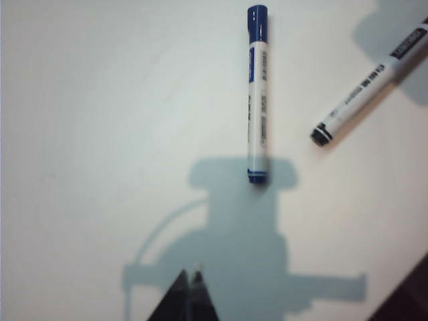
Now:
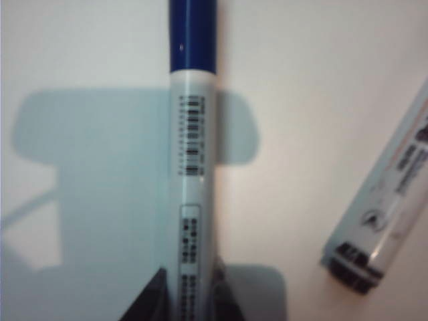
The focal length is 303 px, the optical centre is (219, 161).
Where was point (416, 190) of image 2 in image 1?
[353, 103]
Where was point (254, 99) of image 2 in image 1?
[298, 63]
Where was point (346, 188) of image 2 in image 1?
[329, 106]
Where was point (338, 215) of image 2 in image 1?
[323, 117]
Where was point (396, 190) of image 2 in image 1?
[345, 103]
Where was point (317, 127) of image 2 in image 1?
[322, 78]
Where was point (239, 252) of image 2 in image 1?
[276, 124]
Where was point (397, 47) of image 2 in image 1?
[366, 51]
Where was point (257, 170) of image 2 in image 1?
[292, 92]
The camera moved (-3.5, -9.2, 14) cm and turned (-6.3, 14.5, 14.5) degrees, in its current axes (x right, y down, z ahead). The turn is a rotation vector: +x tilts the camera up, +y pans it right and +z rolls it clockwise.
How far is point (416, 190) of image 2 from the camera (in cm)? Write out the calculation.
Same point in image 1: (353, 103)
Lens distortion: small
Corrected for the turn = (353, 103) rotated by (6.3, -14.5, -14.5) degrees = (251, 52)
Parallax in x = 251 - 416 = -165 px
Pixels from centre = 251 - 219 = 32 px
Depth = (focal length * move right - pixels from centre * move ahead) / parallax = (303 * (-3.5) - 32 * 14) / (-165) = (-1060.5 - 448) / (-165) = -1508.5 / (-165) = 9.1 cm
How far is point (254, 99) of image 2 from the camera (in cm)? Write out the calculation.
Same point in image 1: (298, 63)
Lens distortion: small
Corrected for the turn = (298, 63) rotated by (6.3, -14.5, -14.5) degrees = (190, 20)
Parallax in y = 20 - 99 = -79 px
Pixels from centre = 20 - 161 = -141 px
Depth = (focal length * move down - pixels from centre * move ahead) / parallax = (303 * (-9.2) - (-141) * 14) / (-79) = (-2787.6 - (-1974)) / (-79) = -813.6 / (-79) = 10.3 cm
